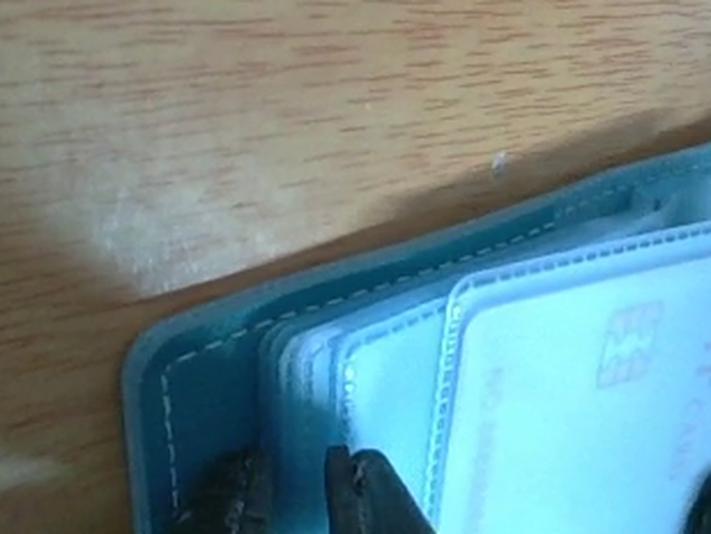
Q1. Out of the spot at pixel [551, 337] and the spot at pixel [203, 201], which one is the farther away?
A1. spot at pixel [551, 337]

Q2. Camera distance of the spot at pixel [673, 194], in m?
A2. 0.129

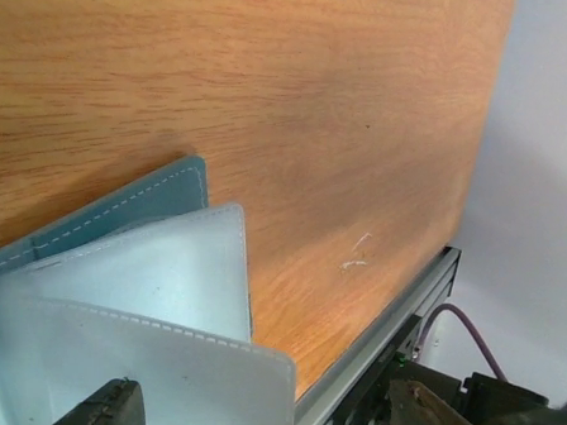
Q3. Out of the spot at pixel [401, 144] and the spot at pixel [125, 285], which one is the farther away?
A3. spot at pixel [401, 144]

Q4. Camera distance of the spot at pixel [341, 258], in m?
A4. 0.284

